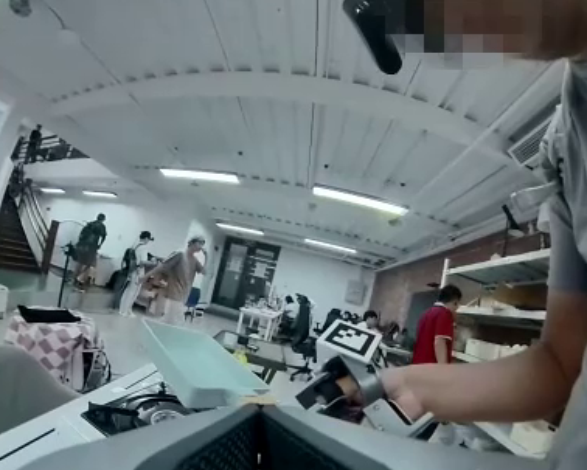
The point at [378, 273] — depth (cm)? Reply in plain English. The point at [378, 273] is at a depth of 554.2 centimetres.
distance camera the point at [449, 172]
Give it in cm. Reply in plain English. The estimated depth of the point at [449, 172] from the camera is 263.9 centimetres.
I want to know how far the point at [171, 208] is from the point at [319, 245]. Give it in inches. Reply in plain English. The real-world distance between the point at [171, 208] and the point at [319, 245] is approximately 127.9 inches.
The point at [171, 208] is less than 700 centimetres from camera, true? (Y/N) Y
